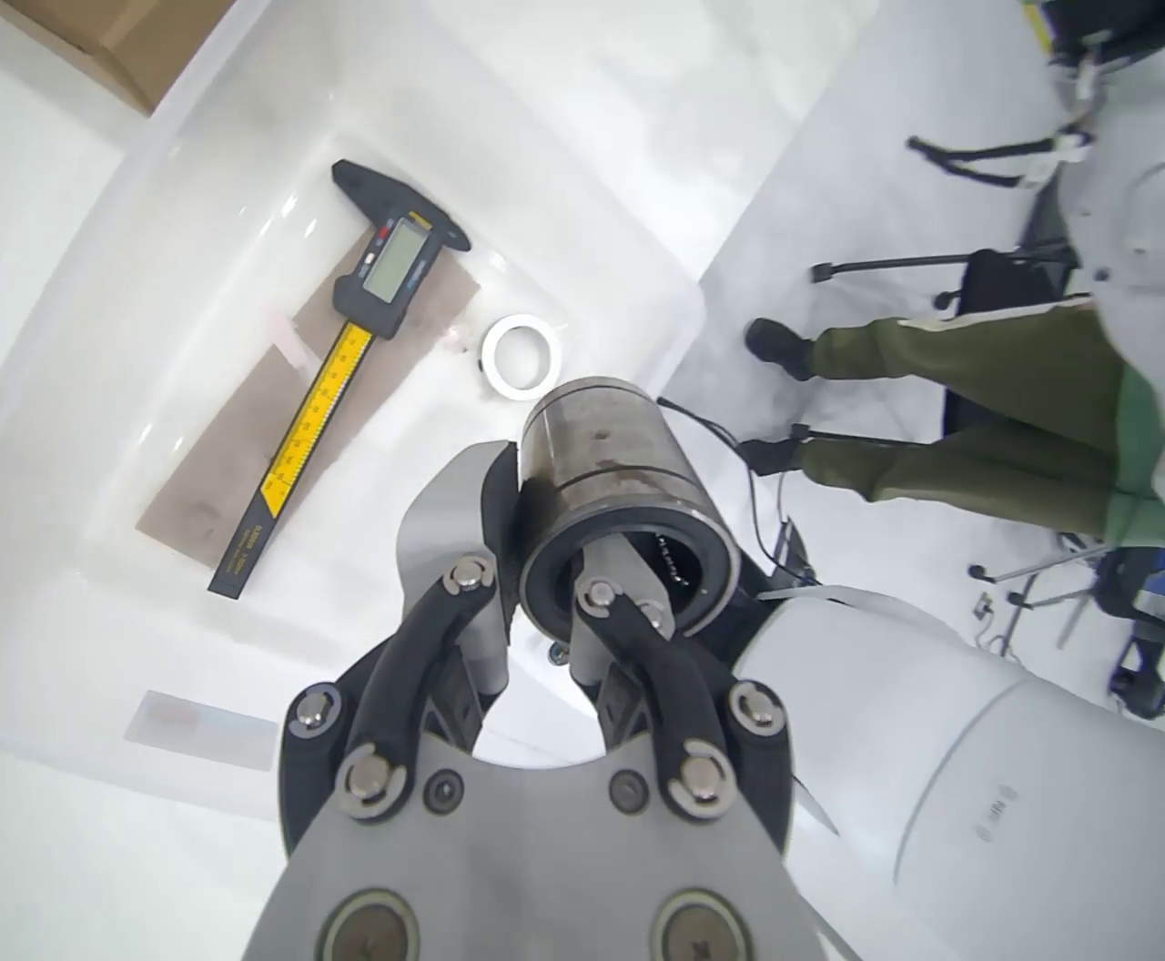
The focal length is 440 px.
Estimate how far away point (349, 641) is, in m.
0.267
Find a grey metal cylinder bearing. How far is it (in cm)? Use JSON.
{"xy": [619, 465], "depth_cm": 11.1}
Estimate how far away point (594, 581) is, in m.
0.094
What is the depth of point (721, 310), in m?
1.164
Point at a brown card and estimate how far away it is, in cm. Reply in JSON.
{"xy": [191, 509], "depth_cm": 22.0}
